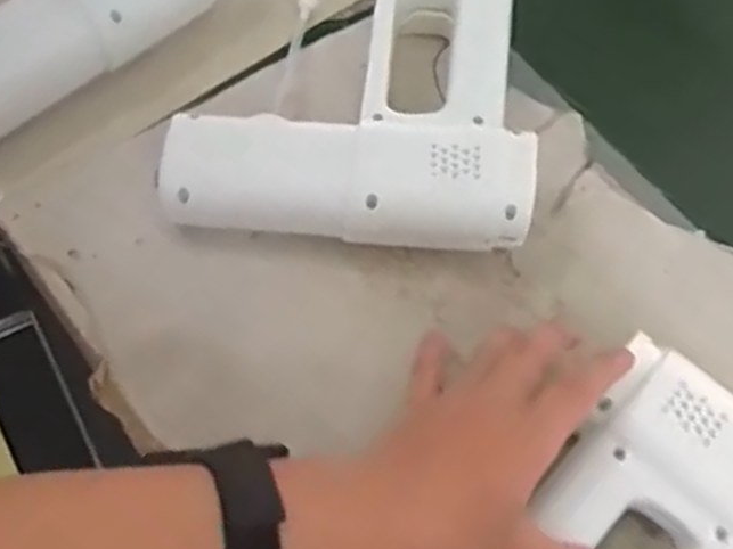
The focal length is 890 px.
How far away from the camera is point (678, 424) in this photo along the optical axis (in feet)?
1.524

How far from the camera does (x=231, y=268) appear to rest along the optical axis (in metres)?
0.528

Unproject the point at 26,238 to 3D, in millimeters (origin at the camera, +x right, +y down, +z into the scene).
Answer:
(-204, -22, 523)

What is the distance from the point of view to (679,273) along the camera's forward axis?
1.801ft

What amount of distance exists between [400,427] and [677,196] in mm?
536

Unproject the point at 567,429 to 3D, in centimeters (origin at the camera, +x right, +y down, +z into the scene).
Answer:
(9.3, 7.2, 42.8)

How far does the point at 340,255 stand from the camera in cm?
53.6

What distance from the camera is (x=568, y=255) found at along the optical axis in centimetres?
55.1

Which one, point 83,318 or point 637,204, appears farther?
point 637,204

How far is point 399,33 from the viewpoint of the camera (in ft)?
1.888

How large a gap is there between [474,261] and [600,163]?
0.368ft

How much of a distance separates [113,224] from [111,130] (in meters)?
0.072

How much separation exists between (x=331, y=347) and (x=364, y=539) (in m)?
0.141

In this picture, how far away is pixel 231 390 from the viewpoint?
0.512 metres

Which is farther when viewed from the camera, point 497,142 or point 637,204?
point 637,204

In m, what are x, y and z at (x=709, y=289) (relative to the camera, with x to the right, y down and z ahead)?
(0.204, 0.008, 0.544)

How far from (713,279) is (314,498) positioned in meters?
0.289

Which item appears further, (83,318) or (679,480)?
(83,318)

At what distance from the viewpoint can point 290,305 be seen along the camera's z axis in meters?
0.525

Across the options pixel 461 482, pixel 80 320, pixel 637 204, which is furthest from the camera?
pixel 637 204

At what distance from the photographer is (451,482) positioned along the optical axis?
41.6 cm

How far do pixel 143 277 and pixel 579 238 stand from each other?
267 millimetres

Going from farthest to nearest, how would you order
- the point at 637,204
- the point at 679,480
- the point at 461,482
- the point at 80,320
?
the point at 637,204
the point at 80,320
the point at 679,480
the point at 461,482
